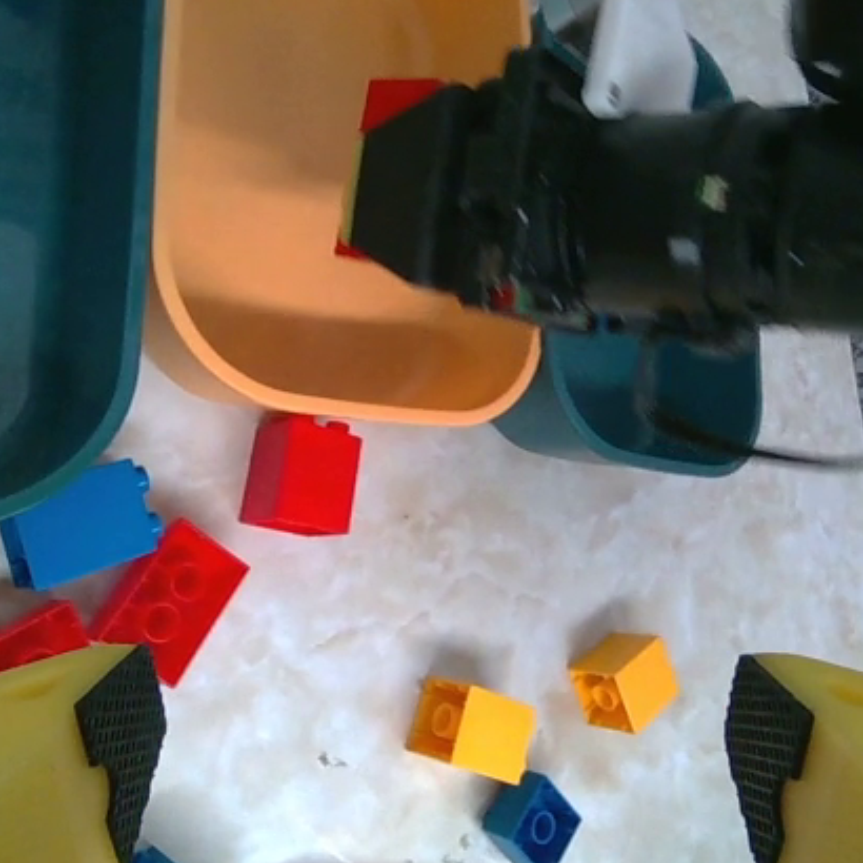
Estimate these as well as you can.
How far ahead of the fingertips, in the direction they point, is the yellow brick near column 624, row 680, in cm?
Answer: 22.1
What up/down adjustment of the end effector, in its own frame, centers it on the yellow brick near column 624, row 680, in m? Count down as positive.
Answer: 0.224
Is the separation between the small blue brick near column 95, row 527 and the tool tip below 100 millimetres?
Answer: No
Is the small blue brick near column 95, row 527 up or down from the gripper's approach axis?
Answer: down
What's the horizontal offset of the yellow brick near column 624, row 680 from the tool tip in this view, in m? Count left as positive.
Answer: -0.085
